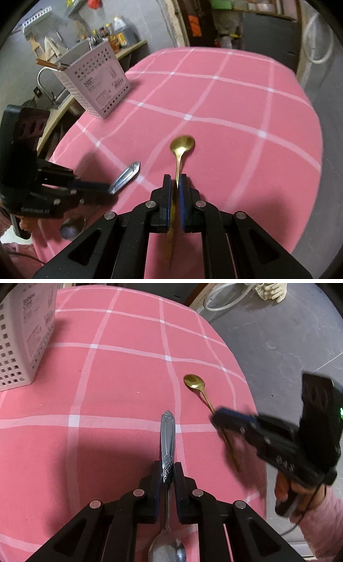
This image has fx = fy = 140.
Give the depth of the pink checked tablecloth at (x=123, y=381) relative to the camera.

0.136 metres

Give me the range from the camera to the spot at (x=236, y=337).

0.584 metres

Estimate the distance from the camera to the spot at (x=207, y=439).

0.158 metres

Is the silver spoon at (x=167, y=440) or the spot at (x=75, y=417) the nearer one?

the spot at (x=75, y=417)

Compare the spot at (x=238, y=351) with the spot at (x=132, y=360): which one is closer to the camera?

the spot at (x=132, y=360)

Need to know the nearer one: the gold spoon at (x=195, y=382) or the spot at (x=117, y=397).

the spot at (x=117, y=397)

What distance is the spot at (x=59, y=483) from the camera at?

0.070 metres

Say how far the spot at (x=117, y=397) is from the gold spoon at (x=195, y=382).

0.100 metres

